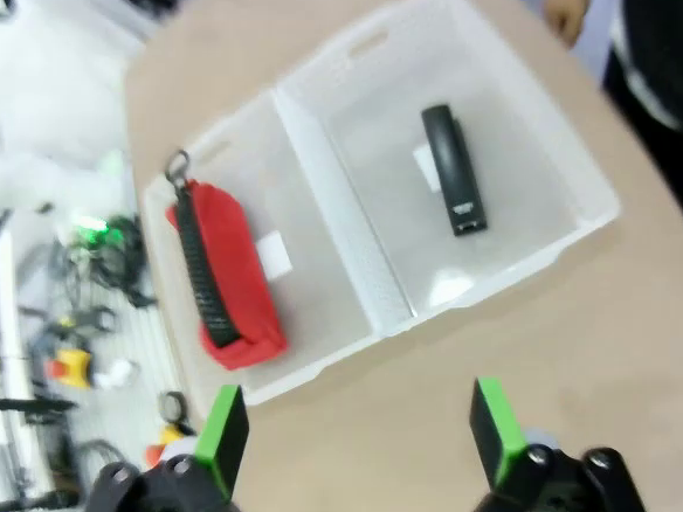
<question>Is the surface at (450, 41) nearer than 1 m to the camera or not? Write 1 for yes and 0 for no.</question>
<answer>1</answer>
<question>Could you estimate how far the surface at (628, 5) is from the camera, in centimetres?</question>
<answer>32.5 cm</answer>
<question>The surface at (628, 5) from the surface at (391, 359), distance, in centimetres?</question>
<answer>46.4 cm</answer>
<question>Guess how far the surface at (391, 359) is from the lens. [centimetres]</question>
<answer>40.3 cm</answer>
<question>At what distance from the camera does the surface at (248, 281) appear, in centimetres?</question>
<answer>44.1 cm</answer>
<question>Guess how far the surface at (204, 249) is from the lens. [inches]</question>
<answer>15.7 in</answer>
